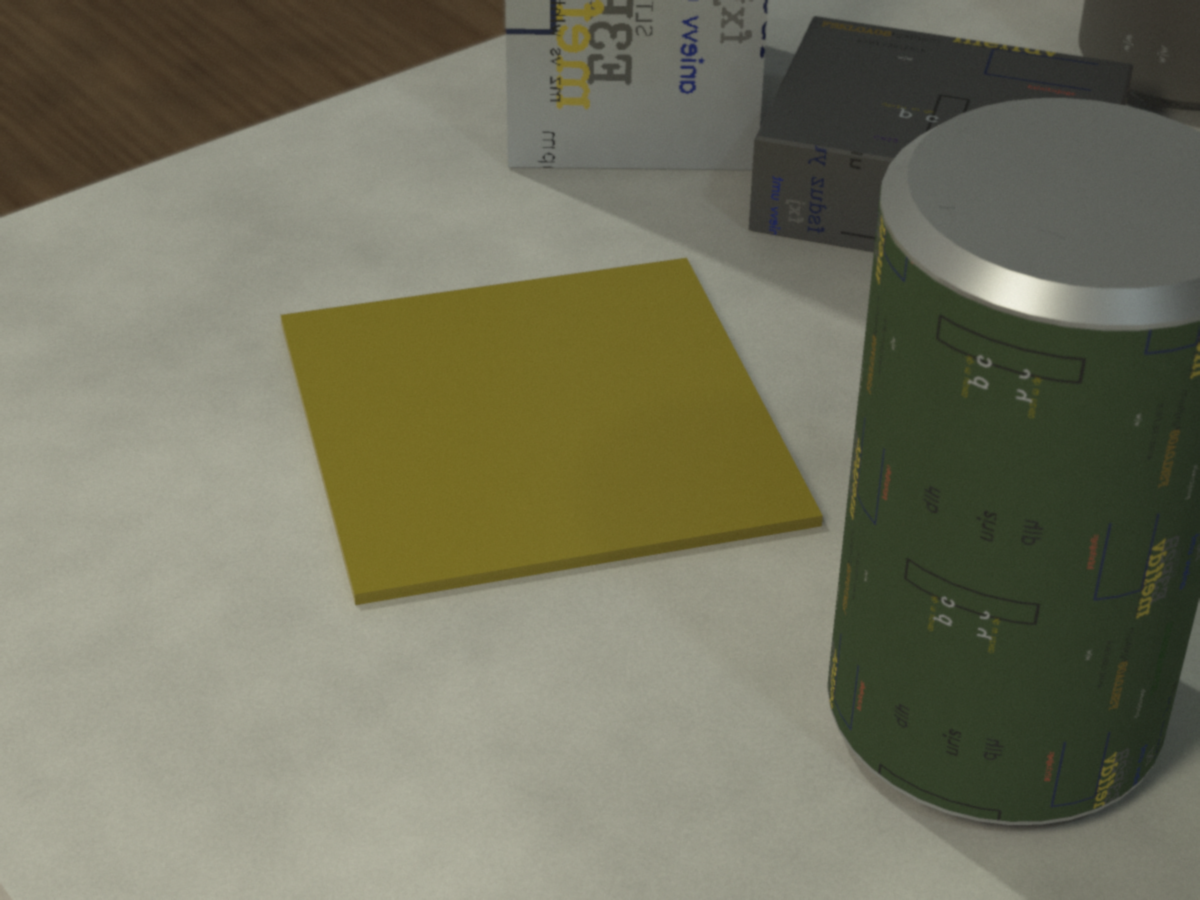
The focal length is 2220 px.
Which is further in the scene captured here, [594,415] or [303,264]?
[303,264]

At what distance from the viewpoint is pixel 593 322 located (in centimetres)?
53.5

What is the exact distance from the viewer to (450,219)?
575 mm

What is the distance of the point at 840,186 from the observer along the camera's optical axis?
0.56 meters

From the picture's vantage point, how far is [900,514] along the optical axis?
1.251 feet

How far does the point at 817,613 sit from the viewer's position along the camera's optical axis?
0.46m

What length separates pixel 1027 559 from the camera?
0.37 metres

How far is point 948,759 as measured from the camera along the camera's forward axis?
405mm

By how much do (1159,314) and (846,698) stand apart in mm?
113

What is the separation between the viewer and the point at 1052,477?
35.9cm

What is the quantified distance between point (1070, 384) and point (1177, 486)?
0.106 feet

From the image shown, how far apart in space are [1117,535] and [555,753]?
0.12m

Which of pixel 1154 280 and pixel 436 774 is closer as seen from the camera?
pixel 1154 280

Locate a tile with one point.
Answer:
(537, 429)

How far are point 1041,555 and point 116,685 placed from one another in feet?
0.61

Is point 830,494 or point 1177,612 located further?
point 830,494

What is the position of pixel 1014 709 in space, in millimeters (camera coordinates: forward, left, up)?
(392, -73, -46)

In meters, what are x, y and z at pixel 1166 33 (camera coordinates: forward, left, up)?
(0.605, -0.155, 0.114)
